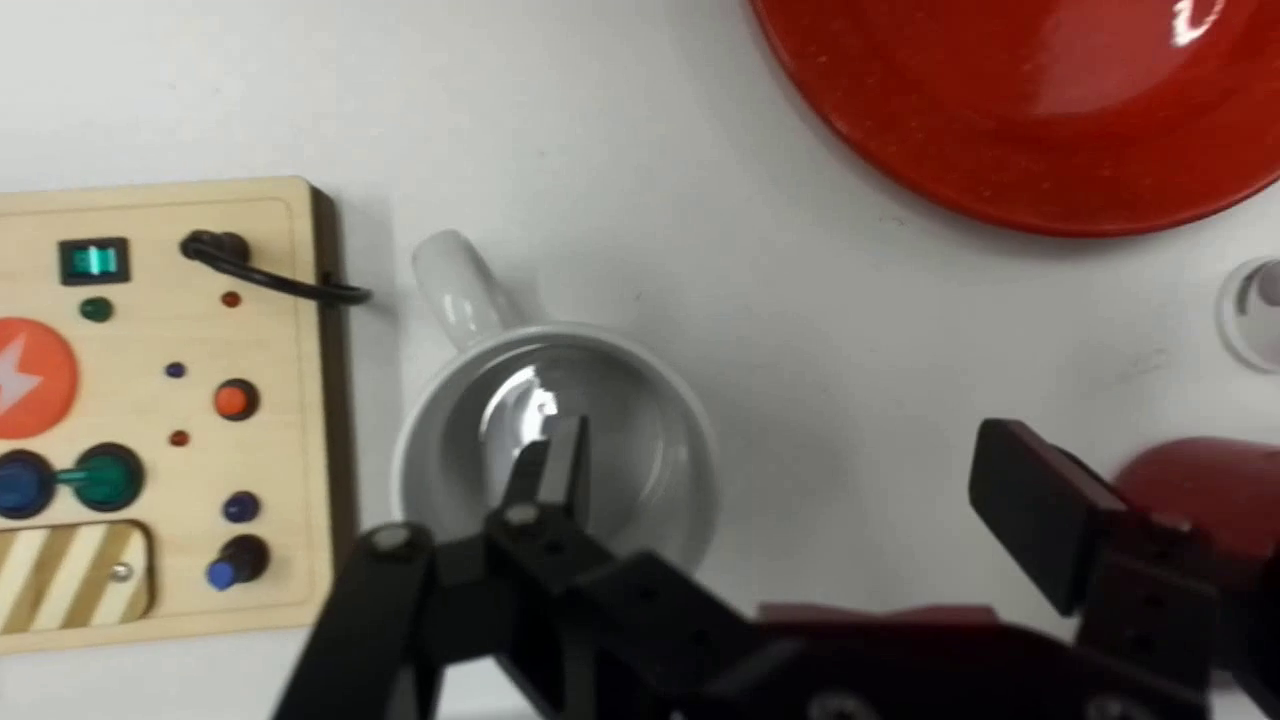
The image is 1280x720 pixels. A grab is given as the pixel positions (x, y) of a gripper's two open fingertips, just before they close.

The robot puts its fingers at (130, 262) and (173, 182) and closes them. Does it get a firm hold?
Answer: No

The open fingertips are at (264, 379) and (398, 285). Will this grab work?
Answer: No

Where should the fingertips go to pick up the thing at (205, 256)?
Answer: [[256, 321], [296, 241]]

